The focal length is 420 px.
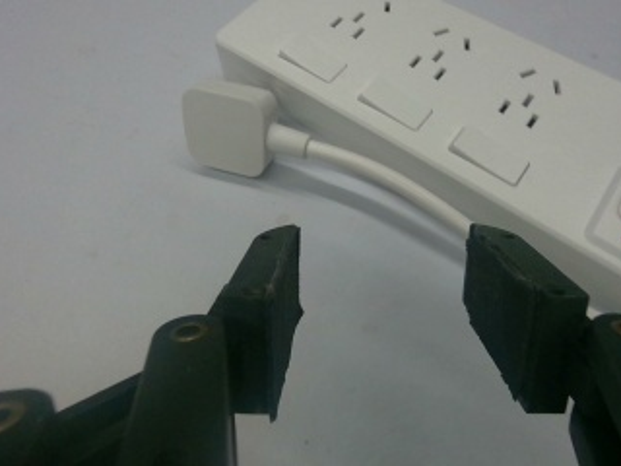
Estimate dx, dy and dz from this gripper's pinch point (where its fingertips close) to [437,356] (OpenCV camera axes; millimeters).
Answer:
(29, 39, 40)

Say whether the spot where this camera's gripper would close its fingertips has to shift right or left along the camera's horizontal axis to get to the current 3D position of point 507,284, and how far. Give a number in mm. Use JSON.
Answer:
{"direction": "right", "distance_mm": 21}

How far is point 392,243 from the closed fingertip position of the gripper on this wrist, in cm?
6.4

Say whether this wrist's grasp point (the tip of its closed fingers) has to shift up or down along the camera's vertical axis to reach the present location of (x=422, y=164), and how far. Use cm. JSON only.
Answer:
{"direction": "up", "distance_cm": 3.4}

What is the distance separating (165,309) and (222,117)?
7.9cm

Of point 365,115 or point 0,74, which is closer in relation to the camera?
point 365,115

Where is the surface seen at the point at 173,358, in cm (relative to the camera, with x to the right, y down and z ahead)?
(-2.0, 1.9, 6.5)

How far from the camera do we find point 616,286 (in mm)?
140

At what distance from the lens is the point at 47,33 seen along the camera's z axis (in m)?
0.246

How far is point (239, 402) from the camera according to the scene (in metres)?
0.077

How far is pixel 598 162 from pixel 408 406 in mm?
117

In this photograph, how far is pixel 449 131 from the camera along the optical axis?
0.165m

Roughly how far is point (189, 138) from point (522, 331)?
0.153m

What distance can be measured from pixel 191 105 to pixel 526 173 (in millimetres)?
134

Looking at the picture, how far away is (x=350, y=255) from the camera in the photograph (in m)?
0.172

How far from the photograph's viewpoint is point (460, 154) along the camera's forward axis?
16.0 cm

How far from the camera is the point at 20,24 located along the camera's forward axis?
25.1cm

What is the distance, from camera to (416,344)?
154 mm

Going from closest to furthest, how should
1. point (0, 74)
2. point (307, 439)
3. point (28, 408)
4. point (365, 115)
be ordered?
point (28, 408) → point (307, 439) → point (365, 115) → point (0, 74)

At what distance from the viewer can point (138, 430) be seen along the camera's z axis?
0.173 feet

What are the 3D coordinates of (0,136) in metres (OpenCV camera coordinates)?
(-0.149, -0.046, 0.215)

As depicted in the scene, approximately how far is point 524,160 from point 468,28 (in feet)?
0.249

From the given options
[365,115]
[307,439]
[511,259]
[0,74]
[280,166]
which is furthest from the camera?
[0,74]

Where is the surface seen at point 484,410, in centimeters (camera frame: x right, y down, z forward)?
(6.1, 6.2, 14.2)

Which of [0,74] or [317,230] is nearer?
[317,230]

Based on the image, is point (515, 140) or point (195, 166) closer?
point (515, 140)

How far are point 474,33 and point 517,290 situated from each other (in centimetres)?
15.7
